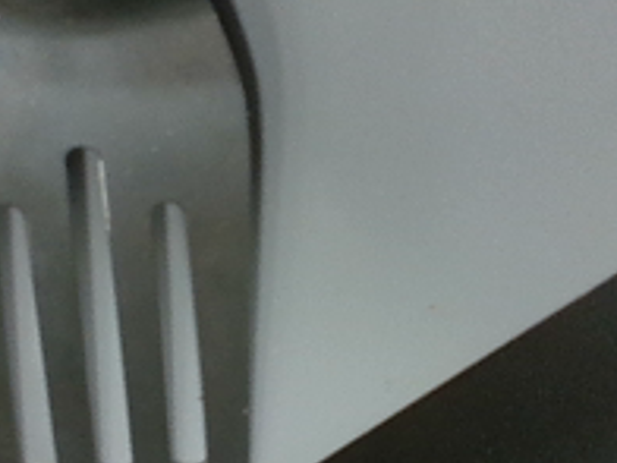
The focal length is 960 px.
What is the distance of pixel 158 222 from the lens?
5.02 inches

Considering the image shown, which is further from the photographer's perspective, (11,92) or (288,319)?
(288,319)

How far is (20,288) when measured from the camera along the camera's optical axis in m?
0.132

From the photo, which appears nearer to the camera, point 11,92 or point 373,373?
point 11,92

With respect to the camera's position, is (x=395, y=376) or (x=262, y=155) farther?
(x=395, y=376)

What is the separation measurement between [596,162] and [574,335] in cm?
24.2

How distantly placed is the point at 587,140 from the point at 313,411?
0.057 metres

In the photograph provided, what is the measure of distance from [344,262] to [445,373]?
0.026m

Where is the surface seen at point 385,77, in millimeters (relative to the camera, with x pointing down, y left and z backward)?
(-20, -10, -125)

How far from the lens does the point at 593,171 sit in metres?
0.135

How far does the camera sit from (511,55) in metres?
0.125

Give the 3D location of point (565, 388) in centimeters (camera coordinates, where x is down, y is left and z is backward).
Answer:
(5.6, -9.2, -34.8)

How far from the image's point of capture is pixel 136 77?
11.5 centimetres

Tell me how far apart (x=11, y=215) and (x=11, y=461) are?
4.3 cm

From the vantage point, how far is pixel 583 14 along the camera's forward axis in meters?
0.124

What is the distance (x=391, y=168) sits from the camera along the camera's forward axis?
131 millimetres

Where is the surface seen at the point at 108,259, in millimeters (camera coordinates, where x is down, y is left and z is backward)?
(4, 27, -130)

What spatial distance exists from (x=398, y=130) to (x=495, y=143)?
0.044 ft

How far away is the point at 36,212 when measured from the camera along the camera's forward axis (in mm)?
124

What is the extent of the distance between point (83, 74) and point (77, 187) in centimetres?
1.7

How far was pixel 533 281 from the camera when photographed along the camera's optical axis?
5.61 inches
